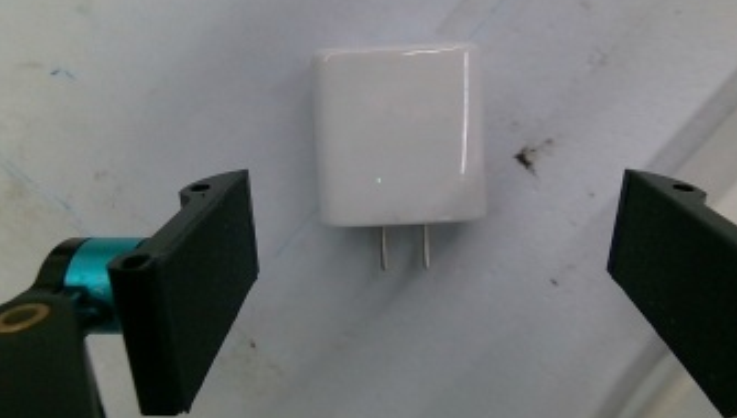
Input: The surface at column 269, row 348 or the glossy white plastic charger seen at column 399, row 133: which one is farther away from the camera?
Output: surface at column 269, row 348
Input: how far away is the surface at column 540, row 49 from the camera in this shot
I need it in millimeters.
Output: 148
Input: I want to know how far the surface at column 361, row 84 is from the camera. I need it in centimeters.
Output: 12.4
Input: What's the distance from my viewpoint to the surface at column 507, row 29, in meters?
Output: 0.148
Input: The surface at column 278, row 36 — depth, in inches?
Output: 6.0
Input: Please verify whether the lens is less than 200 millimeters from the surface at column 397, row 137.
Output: yes
